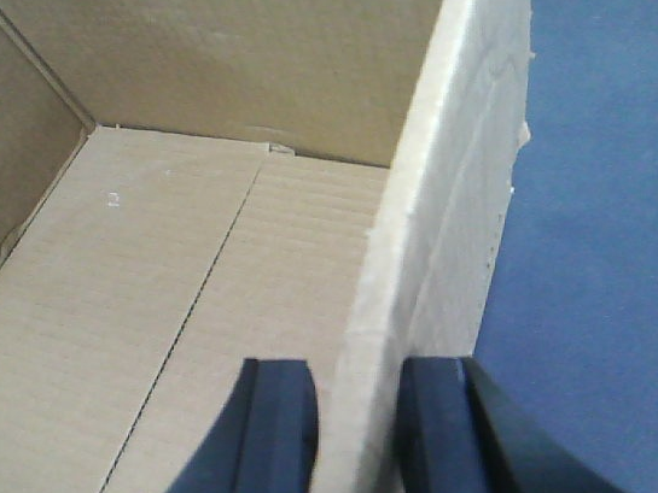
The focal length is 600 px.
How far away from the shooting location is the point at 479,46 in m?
0.120

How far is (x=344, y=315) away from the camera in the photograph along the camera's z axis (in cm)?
30.6

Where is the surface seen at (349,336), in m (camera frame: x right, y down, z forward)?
(0.003, 0.014, 0.091)

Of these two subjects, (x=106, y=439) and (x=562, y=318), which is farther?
(x=562, y=318)

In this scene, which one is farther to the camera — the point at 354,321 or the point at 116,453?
the point at 116,453

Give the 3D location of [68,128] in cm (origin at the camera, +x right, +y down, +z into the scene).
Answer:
(-17.4, -7.9, 40.8)

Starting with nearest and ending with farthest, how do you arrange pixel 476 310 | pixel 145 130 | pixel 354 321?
1. pixel 354 321
2. pixel 476 310
3. pixel 145 130

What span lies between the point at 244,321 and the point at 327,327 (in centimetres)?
4.6

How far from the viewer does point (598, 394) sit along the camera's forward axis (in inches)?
17.58

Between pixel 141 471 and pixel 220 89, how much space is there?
203 millimetres

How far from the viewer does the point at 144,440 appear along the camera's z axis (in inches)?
11.68

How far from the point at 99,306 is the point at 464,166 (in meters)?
0.273

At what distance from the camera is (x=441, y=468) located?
0.080 meters

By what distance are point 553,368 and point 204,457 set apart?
0.432 m

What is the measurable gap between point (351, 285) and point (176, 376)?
0.101 meters

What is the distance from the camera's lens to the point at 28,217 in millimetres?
392

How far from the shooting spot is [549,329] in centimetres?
48.8

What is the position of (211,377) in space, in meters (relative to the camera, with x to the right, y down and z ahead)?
(-0.059, 0.066, 0.305)

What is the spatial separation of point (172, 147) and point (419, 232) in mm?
323

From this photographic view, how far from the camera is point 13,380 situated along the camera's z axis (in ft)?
1.097

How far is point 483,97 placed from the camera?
13.4 centimetres

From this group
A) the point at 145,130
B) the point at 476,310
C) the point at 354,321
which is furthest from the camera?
the point at 145,130

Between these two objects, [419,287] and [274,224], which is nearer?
[419,287]
